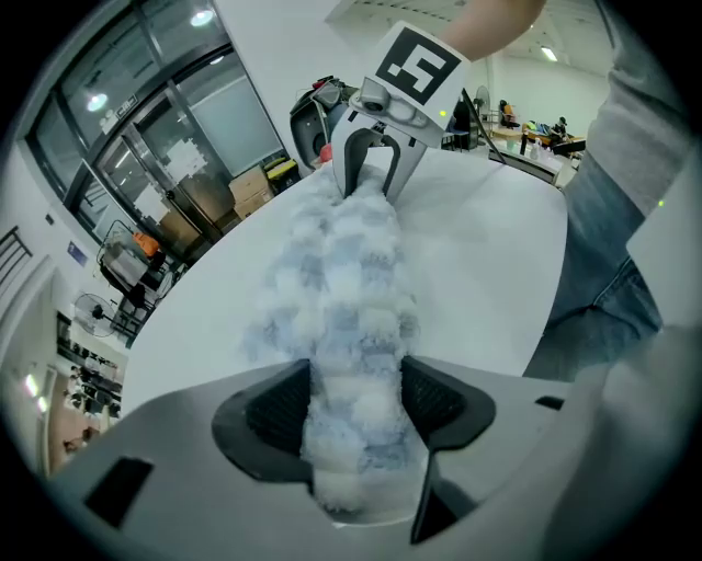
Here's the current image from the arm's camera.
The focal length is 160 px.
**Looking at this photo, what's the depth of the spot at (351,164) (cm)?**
The camera is 18.4 centimeters from the spot at (351,164).

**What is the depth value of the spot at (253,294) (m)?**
Approximately 0.194 meters.

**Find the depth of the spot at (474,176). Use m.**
0.227 meters from the camera.

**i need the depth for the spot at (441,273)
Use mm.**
It's 149 millimeters away.

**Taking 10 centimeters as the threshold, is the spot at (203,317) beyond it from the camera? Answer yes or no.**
Yes

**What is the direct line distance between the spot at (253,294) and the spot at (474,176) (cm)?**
Looks like 39.8 centimeters.

